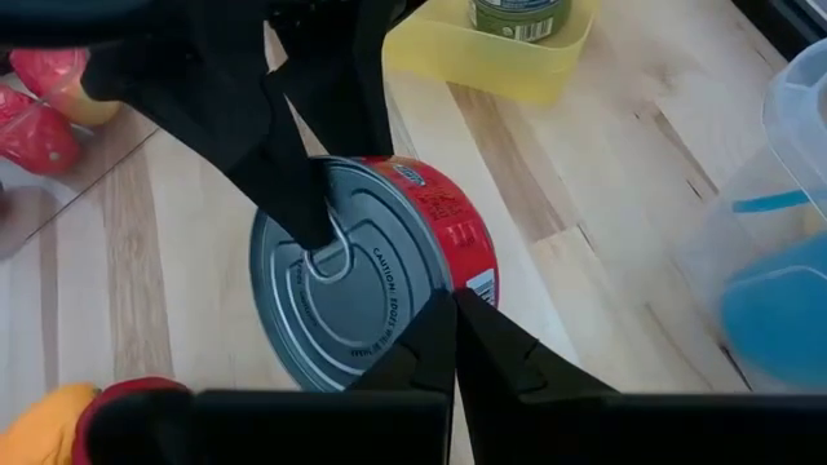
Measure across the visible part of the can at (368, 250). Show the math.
Physical size: about 8.2 cm
Edge pixels: (258, 311), (467, 197)
Size in the image = sqrt((467 - 258)^2 + (311 - 197)^2) = 238 px
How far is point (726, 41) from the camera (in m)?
0.314
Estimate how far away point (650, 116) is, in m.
0.303
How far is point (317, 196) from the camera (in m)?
0.127
